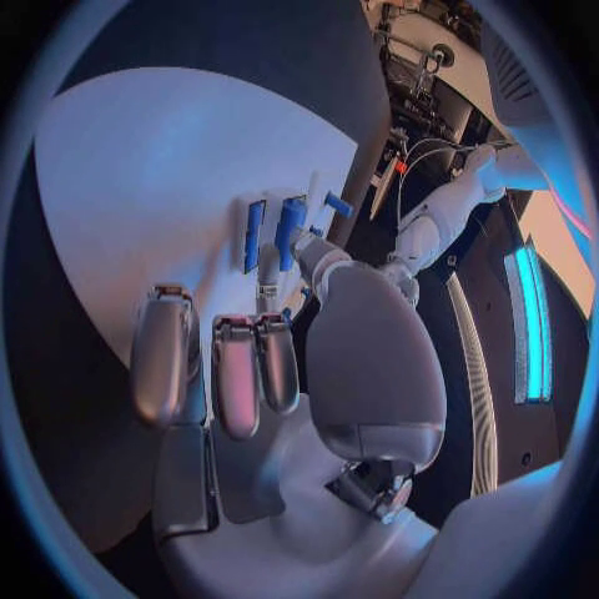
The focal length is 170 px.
Of pixel 155,262 and pixel 221,288, the camera is closer to pixel 155,262.
Of pixel 201,152 and pixel 291,189, the camera is closer to pixel 201,152.
Of pixel 290,212 and pixel 187,175, the camera is closer to pixel 187,175.
The distance between the lens and pixel 343,170 is 26.6 cm.
The real-world distance between pixel 221,288 and pixel 291,189 is approximately 11.0 cm.
